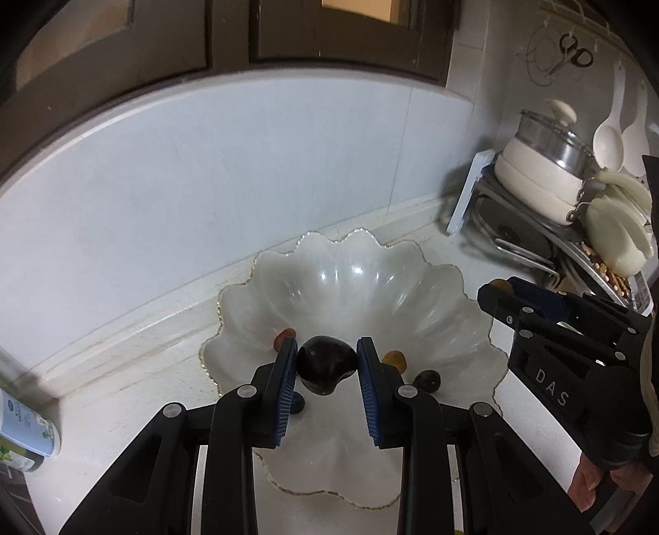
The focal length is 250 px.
Please estimate how far the spot at (x=528, y=274) lies from the spot at (x=129, y=400).
A. 66.1 cm
B. 38.2 cm

A. 66.1 cm

From the camera, how far is the spot at (x=528, y=274)?
A. 70.4 cm
B. 37.8 cm

B. 37.8 cm

Range to the spot at (x=440, y=205)?
A. 43.0 cm
B. 81.4 cm

A. 43.0 cm

Could you estimate how far the spot at (x=403, y=433) is from the camera?
A. 2.8 cm
B. 6.2 cm
C. 4.2 cm

B. 6.2 cm

Where along the depth axis is the spot at (x=155, y=412), counting from the camera?
A. 34.1 cm
B. 20.1 cm

B. 20.1 cm

What's the camera's distance to the spot at (x=425, y=336)?
A. 17.0 cm
B. 27.2 cm

B. 27.2 cm

Less than 30 cm from the camera: is that where the spot at (x=314, y=483) is?
A. No
B. Yes

B. Yes

please estimate depth for the spot at (x=129, y=400)
A. 20.2 cm
B. 10.5 cm

A. 20.2 cm

